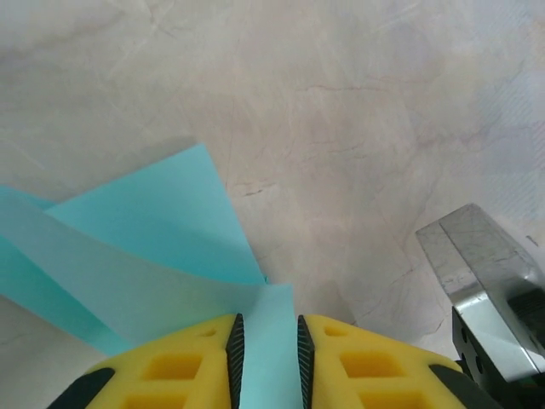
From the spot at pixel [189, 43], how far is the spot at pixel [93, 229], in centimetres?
7.4 cm
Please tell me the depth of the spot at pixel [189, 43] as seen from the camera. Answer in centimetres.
12.2 cm
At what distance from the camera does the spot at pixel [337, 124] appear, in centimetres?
17.0 cm
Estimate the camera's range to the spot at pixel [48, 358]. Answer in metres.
0.094 m
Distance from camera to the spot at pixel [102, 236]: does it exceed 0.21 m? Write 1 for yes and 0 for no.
0
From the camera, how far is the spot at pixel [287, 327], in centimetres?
13.6 cm
